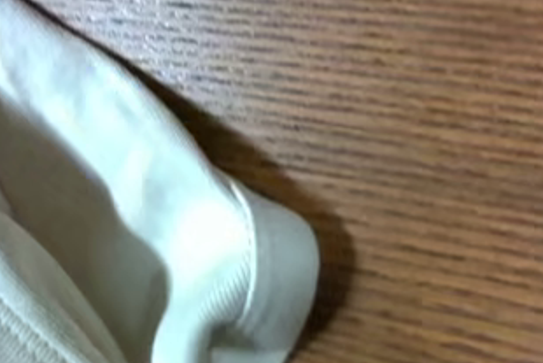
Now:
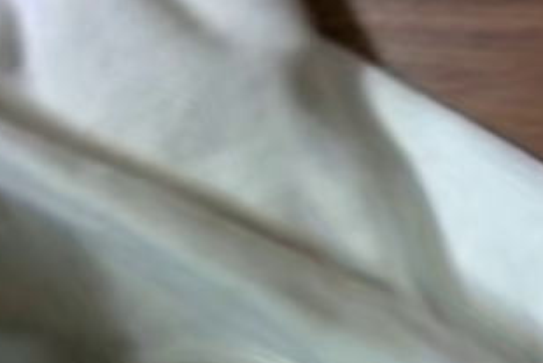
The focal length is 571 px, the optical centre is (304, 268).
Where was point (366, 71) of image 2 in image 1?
out of view
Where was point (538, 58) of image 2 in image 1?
out of view
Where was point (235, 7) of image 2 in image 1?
out of view
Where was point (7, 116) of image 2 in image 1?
out of view
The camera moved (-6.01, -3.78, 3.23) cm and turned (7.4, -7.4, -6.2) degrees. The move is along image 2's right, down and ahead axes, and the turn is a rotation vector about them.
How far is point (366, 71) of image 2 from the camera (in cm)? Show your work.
In image 1: out of view, so can't triangulate
Estimated depth ≈ 10.0 cm
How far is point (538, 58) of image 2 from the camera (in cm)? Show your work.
In image 1: out of view, so can't triangulate
Estimated depth ≈ 8.7 cm
